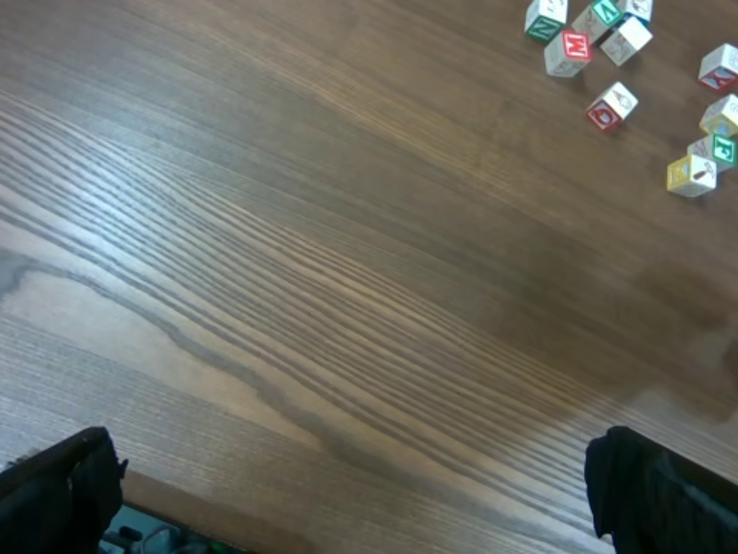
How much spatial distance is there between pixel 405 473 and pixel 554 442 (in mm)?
136

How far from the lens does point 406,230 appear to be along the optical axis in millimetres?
442

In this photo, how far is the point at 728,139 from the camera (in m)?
0.506

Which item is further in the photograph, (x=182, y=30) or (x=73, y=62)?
(x=182, y=30)

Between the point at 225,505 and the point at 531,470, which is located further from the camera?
the point at 531,470

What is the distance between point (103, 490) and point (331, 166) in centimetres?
37.4

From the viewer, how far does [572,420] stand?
0.441m

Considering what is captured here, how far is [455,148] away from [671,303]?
0.259 meters

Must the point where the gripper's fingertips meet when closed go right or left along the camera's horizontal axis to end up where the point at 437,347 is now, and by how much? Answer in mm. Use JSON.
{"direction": "right", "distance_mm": 60}

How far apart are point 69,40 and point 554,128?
446mm

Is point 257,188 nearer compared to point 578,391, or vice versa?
point 257,188

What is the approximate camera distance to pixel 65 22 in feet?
1.355

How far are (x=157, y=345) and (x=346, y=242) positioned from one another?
17.2 centimetres

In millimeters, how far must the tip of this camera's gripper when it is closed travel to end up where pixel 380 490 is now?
329

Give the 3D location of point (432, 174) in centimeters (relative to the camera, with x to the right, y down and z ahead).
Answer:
(5.8, -9.4, 45.8)

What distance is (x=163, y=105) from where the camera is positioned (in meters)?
0.417

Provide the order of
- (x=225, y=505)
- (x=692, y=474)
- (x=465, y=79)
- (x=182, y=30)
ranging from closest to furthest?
(x=692, y=474) → (x=225, y=505) → (x=182, y=30) → (x=465, y=79)

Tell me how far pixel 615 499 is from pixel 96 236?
1.307ft

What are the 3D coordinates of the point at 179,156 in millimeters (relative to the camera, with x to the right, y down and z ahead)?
(-158, -100, 412)

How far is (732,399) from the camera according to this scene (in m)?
0.481

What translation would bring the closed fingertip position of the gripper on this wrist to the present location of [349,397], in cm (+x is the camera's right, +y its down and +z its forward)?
(-1.3, 6.4, 30.8)

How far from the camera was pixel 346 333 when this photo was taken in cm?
41.3

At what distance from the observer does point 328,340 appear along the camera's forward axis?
408 mm

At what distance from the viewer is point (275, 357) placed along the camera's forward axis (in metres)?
0.397

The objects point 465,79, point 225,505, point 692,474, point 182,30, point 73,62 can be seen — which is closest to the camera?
point 692,474

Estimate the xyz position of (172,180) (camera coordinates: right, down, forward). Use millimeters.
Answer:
(-161, -79, 406)

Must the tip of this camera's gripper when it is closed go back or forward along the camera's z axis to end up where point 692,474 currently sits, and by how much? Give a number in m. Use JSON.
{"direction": "back", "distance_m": 0.022}
